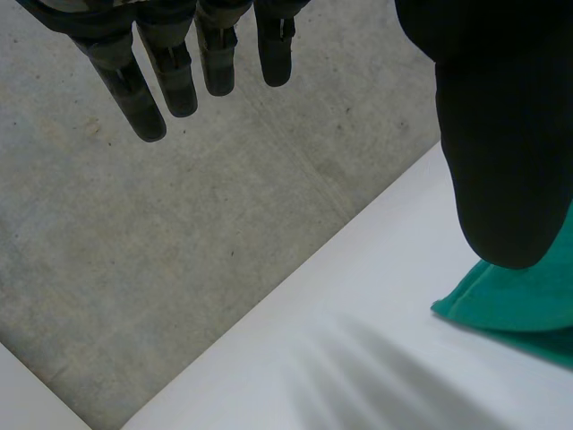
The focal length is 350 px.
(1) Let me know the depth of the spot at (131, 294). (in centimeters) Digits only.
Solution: 59.2
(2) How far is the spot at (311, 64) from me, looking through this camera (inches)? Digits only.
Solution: 26.0
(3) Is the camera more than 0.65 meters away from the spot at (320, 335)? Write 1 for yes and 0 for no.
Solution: 0
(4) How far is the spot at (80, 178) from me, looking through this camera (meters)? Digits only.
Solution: 0.572
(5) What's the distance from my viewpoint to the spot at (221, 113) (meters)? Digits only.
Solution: 0.623
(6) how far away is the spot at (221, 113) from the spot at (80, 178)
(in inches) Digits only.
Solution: 10.2
